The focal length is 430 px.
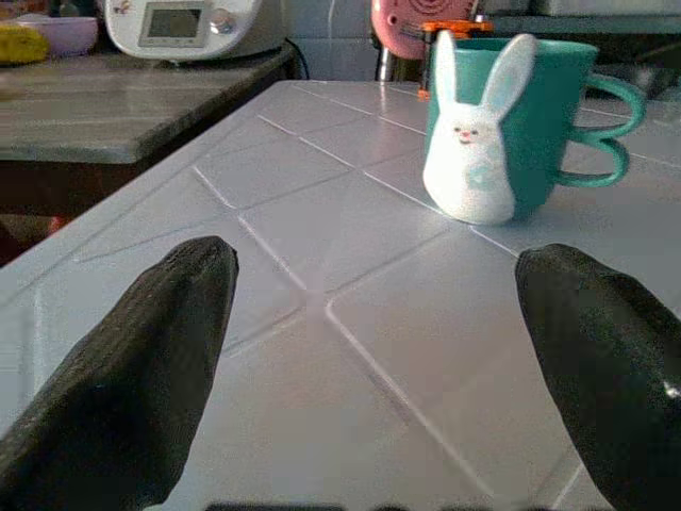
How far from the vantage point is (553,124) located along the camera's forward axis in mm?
204

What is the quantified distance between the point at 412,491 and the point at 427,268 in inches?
4.36

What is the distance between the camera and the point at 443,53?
21.3cm

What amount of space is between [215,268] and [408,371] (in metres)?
0.091

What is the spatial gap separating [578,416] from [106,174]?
42.5 cm

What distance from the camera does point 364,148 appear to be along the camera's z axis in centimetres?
36.6

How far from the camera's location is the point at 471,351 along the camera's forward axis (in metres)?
0.160

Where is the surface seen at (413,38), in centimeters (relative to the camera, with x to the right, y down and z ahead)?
(9.5, -26.7, 54.5)

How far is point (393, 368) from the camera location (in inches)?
6.03

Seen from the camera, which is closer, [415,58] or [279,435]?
[279,435]

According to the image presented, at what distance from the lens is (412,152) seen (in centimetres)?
35.6

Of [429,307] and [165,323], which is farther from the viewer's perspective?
[429,307]

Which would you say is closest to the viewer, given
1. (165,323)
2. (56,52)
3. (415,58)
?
(165,323)

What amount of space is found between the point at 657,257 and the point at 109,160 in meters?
0.417

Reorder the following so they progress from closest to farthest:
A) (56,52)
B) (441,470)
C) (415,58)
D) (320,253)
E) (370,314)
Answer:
(441,470)
(370,314)
(320,253)
(415,58)
(56,52)

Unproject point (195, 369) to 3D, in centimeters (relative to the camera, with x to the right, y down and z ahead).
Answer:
(-2.6, 2.2, 7.6)

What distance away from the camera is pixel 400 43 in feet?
1.802

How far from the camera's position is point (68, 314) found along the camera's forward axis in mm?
179

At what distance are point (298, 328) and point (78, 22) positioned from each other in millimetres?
963

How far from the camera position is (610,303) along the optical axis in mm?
72

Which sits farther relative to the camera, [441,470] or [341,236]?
[341,236]

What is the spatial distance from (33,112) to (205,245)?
1.740 ft

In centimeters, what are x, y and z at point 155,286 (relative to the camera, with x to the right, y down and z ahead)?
(-3.1, 0.7, 7.2)
